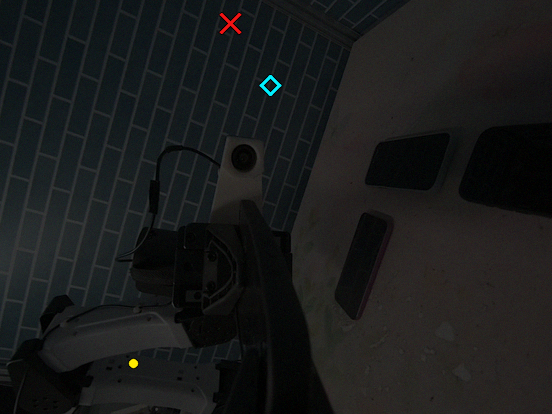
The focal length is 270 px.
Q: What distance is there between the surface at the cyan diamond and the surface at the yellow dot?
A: 63.6 centimetres
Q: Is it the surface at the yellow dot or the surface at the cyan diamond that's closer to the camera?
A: the surface at the yellow dot
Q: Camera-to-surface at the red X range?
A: 65.9 centimetres
